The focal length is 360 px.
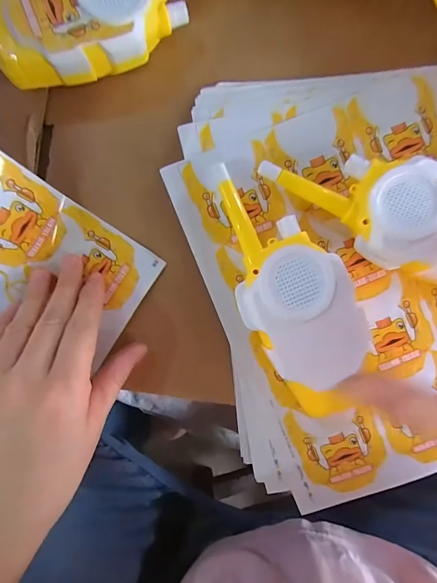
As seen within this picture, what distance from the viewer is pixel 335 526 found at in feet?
1.09

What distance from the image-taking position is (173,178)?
23.8 cm

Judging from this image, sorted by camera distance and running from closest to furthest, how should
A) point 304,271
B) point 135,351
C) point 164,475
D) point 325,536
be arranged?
point 304,271, point 135,351, point 325,536, point 164,475

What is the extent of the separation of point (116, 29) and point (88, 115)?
0.06 m

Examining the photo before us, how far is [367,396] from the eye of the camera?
0.16 metres

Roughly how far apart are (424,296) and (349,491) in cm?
14.5

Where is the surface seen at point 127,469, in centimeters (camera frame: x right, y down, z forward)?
(-8.1, 15.8, 31.5)

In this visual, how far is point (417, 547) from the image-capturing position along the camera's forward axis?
0.31 metres

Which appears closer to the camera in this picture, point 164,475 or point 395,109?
point 395,109

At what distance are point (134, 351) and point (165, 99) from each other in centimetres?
17.6

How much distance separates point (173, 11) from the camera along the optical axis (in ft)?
0.75

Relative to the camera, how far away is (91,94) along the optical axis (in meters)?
0.24

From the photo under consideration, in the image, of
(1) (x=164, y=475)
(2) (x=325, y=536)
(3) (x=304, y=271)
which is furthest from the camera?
(1) (x=164, y=475)

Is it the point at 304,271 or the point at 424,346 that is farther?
the point at 424,346

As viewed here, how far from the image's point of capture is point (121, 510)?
29.9 centimetres

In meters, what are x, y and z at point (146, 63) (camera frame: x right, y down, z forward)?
(-0.049, -0.155, 0.242)

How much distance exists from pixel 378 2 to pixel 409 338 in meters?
0.24

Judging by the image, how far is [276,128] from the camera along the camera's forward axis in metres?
0.24

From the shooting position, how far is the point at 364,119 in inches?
9.67

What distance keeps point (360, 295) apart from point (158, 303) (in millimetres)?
140

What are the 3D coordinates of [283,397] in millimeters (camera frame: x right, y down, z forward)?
(44, 72, 241)

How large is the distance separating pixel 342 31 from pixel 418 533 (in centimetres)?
41.1

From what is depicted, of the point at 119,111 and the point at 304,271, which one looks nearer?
the point at 304,271
